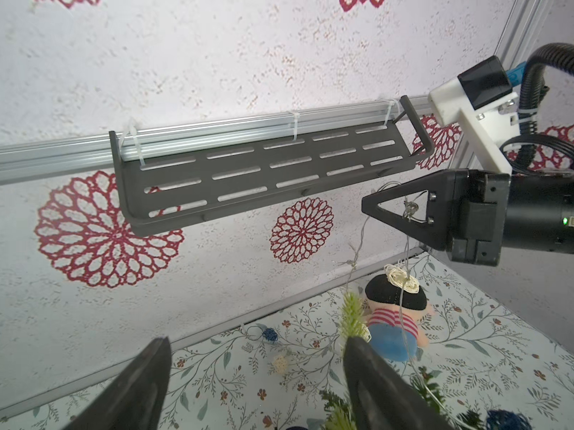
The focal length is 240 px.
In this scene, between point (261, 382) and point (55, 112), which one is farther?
point (261, 382)

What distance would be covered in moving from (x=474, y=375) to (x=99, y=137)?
2.389 feet

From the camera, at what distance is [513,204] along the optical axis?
19.7cm

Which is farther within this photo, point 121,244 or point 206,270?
point 206,270

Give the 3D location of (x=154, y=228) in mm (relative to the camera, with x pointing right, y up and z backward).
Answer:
(-162, -15, -280)

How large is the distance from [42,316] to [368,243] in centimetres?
69.8

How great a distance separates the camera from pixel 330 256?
0.618 meters

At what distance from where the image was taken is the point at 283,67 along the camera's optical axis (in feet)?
1.153

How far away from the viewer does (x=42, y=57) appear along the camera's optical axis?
0.780 ft

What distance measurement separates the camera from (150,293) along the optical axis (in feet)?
1.481

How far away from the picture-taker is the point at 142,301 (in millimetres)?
453

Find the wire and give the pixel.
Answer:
(407, 213)

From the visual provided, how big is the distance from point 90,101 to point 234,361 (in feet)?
1.580

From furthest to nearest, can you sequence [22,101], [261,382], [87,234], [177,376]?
1. [261,382]
2. [87,234]
3. [22,101]
4. [177,376]

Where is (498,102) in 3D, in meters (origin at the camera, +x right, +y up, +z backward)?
(0.161, 0.081, -0.201)

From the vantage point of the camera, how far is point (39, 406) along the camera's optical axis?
400mm

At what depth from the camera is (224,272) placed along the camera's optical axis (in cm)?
50.4

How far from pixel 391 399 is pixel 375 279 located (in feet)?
1.963
